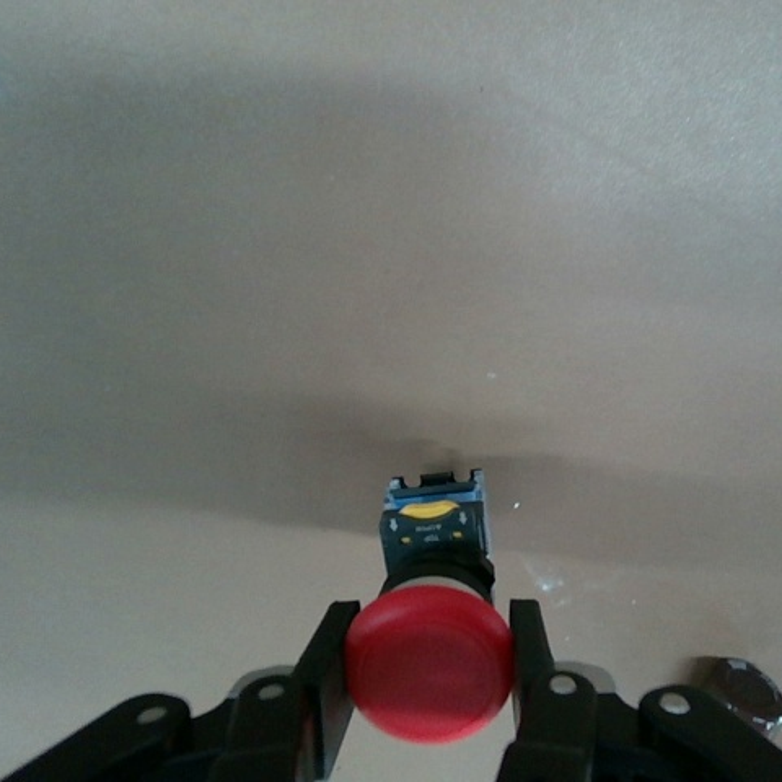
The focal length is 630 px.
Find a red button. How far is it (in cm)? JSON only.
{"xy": [427, 650], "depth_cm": 13.7}
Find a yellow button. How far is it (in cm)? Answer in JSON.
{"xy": [424, 512], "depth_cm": 16.8}
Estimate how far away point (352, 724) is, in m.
0.268
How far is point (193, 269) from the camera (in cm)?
18.8
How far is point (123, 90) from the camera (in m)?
0.168
